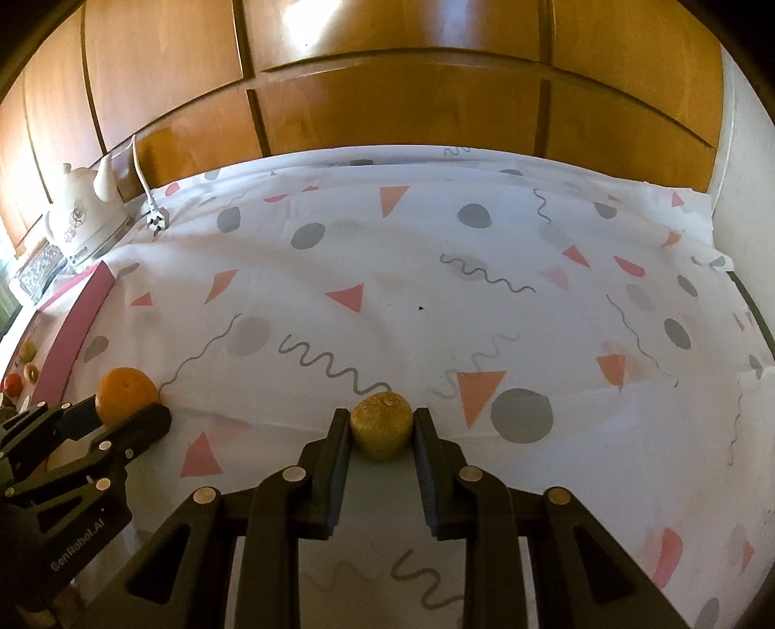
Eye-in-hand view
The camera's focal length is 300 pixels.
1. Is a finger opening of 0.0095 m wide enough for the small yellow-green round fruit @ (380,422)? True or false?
False
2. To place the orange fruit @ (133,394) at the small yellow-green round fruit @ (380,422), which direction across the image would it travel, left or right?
right
